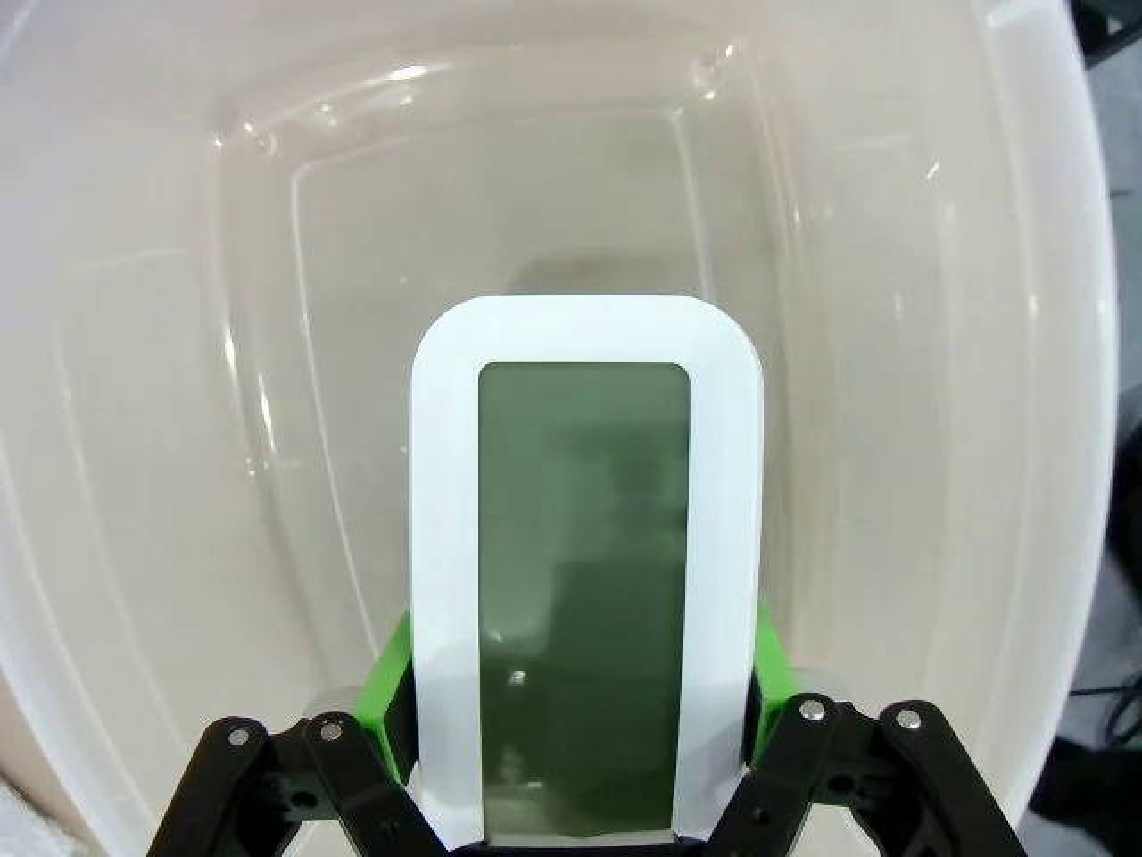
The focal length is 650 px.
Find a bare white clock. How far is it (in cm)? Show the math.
Location: (587, 572)
Opposite edges: (413, 571), (757, 571)
Apparent size = 757 - 413 = 344 px
Real size ≈ 6.0 cm
Depth = focal length * real size / apparent size = 650 * 6.0 / 344 = 11.3 cm
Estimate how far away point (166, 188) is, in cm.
15.8
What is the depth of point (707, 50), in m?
0.151
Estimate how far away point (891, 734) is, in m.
0.087
